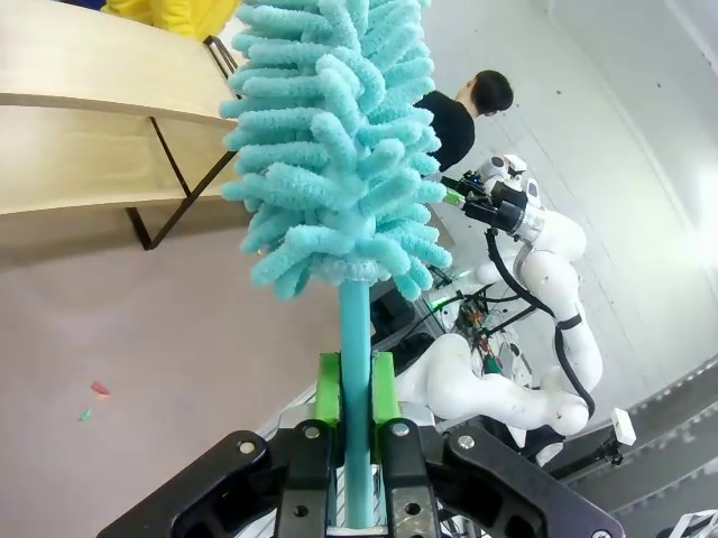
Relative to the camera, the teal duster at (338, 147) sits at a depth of 108 millimeters.
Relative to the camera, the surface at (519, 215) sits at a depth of 759 millimeters.
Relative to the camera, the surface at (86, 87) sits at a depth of 313 millimeters.
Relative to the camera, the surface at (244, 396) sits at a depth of 719 millimeters.
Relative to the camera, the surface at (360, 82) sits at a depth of 112 millimeters.
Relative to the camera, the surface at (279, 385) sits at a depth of 810 millimeters.
